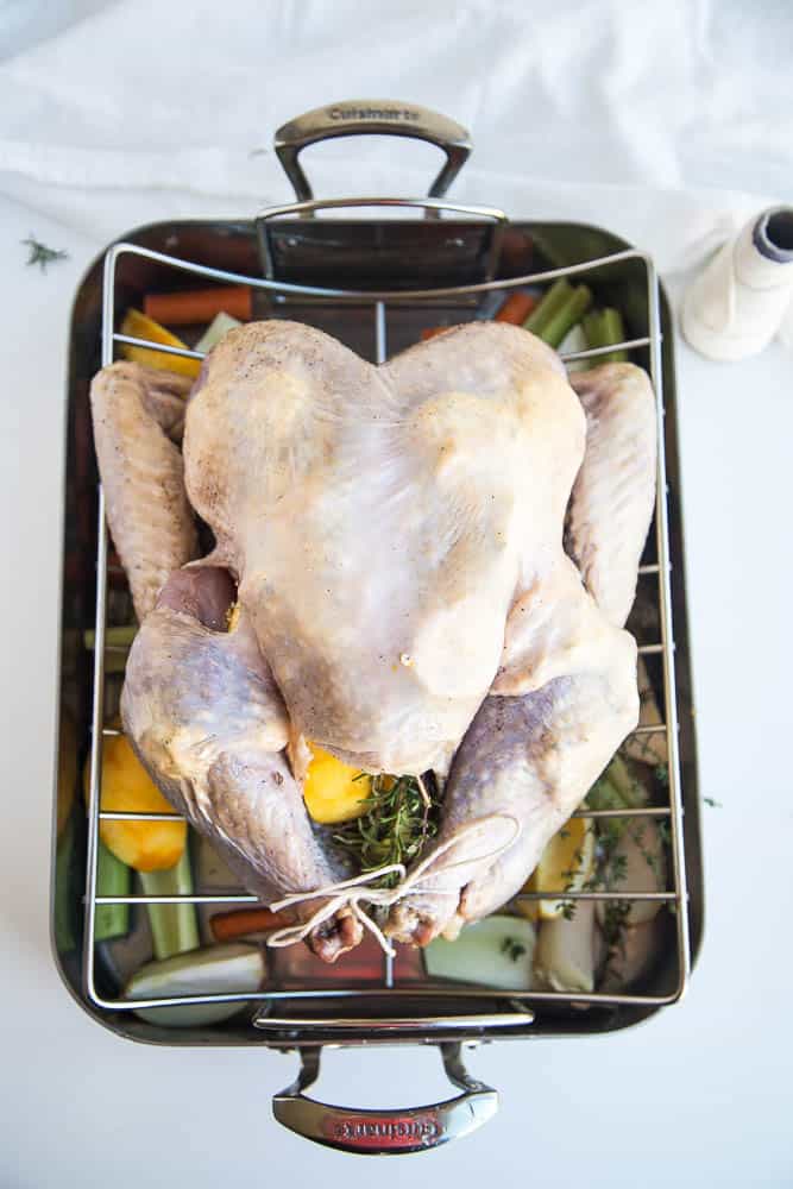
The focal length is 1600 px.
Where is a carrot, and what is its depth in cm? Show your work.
Position in the image: (199, 304)
Endpoints: (143, 309), (251, 300)
Size in the image = √((251 - 143)² + (309 - 300)²) = 108 px
Physical size ≈ 5.8 cm
Distance from the camera = focal length · physical size / size in the image = 1600 · 5.8 / 108 = 85.9 cm
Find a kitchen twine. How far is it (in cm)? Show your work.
Position in the image: (383, 897)
Endpoints: (266, 942), (521, 828)
Size in the image = √((521 - 266)² + (942 - 828)²) = 279 px
Physical size ≈ 12.3 cm
Distance from the camera = focal length · physical size / size in the image = 1600 · 12.3 / 279 = 70.5 cm
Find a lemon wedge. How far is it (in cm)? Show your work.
Position in the image: (137, 800)
Endpoints: (105, 740), (161, 869)
Size in the image = √((161 - 105)² + (869 - 740)²) = 141 px
Physical size ≈ 7.2 cm
Distance from the camera = focal length · physical size / size in the image = 1600 · 7.2 / 141 = 81.7 cm
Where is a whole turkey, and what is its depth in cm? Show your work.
Position in the image: (382, 596)
Endpoints: (358, 358), (401, 938)
Size in the image = √((401 - 358)² + (938 - 358)²) = 582 px
Physical size ≈ 25.6 cm
Distance from the camera = focal length · physical size / size in the image = 1600 · 25.6 / 582 = 70.4 cm
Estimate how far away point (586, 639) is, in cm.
70.7
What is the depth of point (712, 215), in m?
0.869
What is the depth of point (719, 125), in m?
0.890
